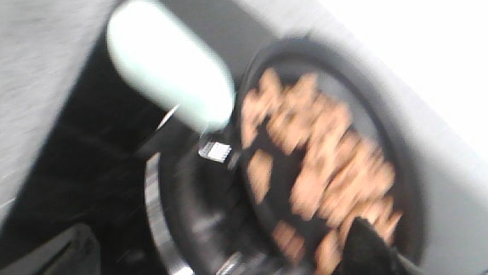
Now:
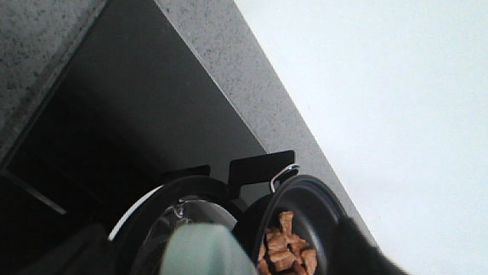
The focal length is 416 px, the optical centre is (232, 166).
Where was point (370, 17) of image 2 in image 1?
out of view
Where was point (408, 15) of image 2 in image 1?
out of view
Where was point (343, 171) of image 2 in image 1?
[423, 79]
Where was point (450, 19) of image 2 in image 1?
out of view
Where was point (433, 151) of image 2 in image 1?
out of view
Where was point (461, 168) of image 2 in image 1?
out of view
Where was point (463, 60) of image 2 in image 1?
out of view
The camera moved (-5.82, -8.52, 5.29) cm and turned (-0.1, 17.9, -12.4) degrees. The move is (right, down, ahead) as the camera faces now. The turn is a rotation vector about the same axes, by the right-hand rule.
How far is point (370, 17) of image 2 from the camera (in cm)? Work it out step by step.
In image 1: out of view, so can't triangulate
Depth ≈ 36.2 cm
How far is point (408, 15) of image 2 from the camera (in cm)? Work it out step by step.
In image 1: out of view, so can't triangulate
Depth ≈ 35.2 cm
